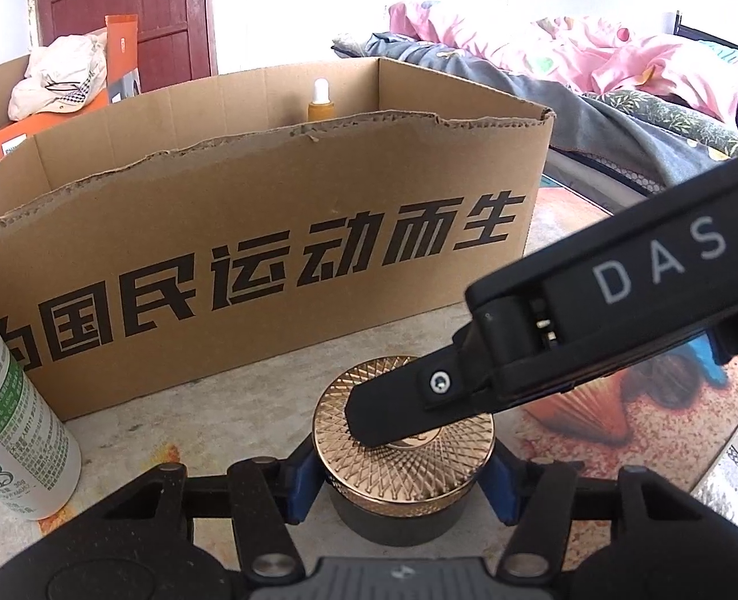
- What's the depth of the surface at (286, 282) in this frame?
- approx. 0.183 m
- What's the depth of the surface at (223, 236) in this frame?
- approx. 0.157 m
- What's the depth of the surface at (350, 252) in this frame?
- approx. 0.186 m
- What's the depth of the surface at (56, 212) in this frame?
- approx. 0.120 m
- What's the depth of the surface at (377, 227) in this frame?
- approx. 0.184 m
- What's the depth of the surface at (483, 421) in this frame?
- approx. 0.121 m
